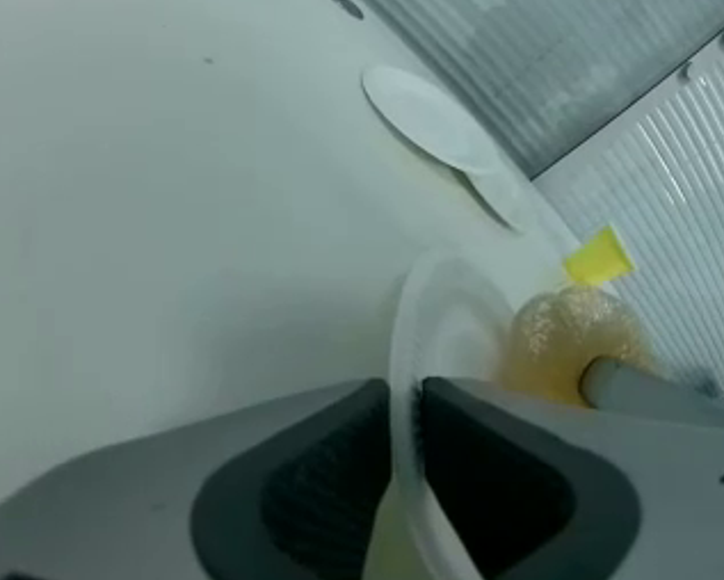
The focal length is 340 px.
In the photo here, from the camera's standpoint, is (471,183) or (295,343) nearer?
(295,343)

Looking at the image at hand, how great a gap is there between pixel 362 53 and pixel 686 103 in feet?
1.79

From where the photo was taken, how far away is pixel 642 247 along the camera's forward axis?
1.857ft

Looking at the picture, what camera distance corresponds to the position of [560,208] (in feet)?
1.86

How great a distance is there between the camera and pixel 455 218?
0.26 metres

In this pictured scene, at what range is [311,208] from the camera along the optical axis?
0.16 meters

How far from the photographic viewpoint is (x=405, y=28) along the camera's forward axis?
0.45 m

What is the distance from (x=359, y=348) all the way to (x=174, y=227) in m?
0.08

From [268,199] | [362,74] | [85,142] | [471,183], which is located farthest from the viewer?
[471,183]

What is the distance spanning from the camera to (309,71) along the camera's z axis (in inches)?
8.24

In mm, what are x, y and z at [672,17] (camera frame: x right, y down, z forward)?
(472, -386, 289)

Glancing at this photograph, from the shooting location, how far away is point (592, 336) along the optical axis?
0.14 metres

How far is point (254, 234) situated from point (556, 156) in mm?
570

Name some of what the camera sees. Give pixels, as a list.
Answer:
- plate (451, 320)

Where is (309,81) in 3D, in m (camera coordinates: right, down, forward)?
(-0.039, -0.140, 0.205)

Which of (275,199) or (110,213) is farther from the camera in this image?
(275,199)

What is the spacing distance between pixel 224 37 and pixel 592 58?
53.3cm

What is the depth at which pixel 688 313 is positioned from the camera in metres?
0.63
